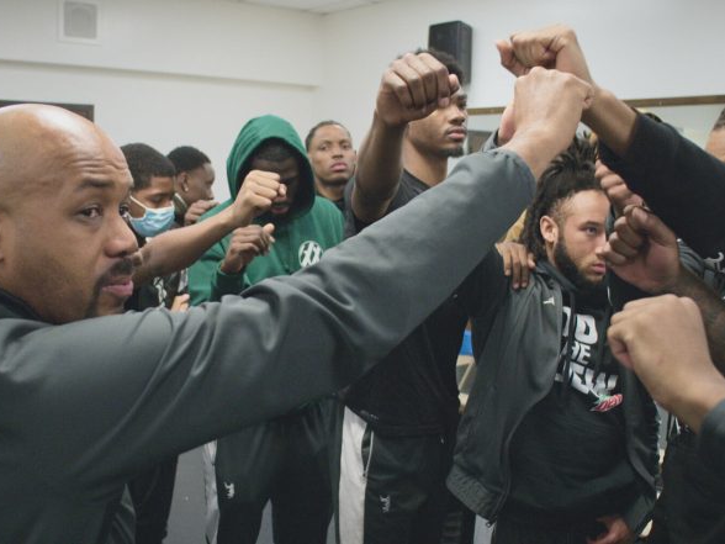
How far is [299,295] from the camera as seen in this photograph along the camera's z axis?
0.89 m

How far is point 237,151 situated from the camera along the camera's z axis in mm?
2732

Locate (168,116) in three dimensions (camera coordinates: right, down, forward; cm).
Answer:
(-198, -158, 679)

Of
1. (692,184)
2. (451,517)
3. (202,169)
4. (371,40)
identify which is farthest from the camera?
(371,40)

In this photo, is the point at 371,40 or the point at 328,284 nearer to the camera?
the point at 328,284

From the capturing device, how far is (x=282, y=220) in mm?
2676

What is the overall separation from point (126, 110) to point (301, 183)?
450 cm

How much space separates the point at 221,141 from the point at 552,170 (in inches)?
217

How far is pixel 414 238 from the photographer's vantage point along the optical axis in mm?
940

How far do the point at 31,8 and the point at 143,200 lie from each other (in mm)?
3914

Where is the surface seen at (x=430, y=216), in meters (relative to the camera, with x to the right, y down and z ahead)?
(0.09, -0.08, 0.95)

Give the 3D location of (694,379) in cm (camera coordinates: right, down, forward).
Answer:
(46, 15, 98)

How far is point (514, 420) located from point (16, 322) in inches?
52.0

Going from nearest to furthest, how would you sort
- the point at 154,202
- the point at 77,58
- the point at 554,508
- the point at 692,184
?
the point at 692,184 → the point at 554,508 → the point at 154,202 → the point at 77,58

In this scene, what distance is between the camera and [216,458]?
7.58ft

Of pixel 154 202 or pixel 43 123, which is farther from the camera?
pixel 154 202

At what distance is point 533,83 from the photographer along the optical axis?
1130mm

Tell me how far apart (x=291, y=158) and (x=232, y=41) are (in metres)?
4.95

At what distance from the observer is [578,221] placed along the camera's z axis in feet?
6.75

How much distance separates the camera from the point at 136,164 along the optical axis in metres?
3.09

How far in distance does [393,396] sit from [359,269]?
46.2 inches

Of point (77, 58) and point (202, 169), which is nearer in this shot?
point (202, 169)

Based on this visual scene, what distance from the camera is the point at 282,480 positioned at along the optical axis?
2348mm
